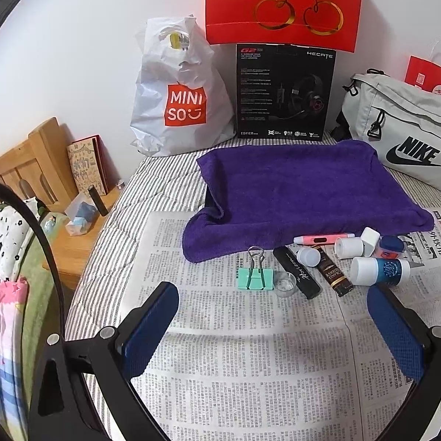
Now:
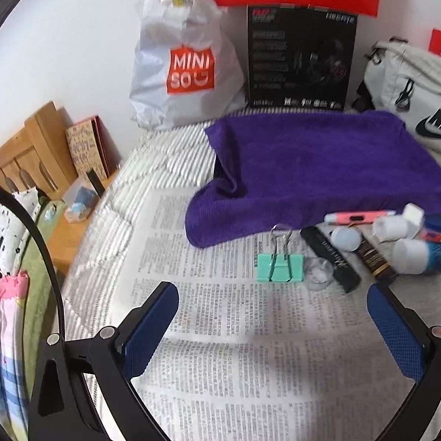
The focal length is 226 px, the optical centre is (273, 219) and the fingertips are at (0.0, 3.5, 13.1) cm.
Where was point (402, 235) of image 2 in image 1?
[358, 253]
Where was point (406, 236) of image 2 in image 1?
[363, 254]
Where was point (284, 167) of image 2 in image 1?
[263, 196]
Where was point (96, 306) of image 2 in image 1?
[107, 308]
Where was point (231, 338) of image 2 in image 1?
[217, 331]
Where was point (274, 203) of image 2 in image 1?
[254, 227]
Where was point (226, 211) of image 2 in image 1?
[214, 234]
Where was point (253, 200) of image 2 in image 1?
[237, 225]
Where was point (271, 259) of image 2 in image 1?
[248, 272]
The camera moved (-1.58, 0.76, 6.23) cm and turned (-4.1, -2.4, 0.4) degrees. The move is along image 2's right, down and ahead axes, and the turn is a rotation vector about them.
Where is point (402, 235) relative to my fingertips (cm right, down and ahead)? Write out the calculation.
Match in image 1: (358, 253)
Lens distortion: too large to triangulate
Depth by eye ≈ 21.8 cm
Right of the camera ≈ 14.2 cm
Down from the camera ≈ 1.7 cm
Offset = (right, down, depth) - fingertips = (14.2, 1.7, 21.8) - (0.0, 3.5, 13.1) = (14.2, -1.8, 8.7) cm
Is that point where the fingertips would close? no
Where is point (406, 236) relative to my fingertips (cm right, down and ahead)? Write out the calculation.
Match in image 1: (363, 254)
Lens distortion: too large to triangulate
Depth by eye ≈ 22.7 cm
Right of the camera ≈ 15.3 cm
Down from the camera ≈ 1.9 cm
Offset = (right, down, depth) - fingertips = (15.3, 1.9, 22.7) - (0.0, 3.5, 13.1) = (15.3, -1.6, 9.6) cm
Is that point where the fingertips would close? no
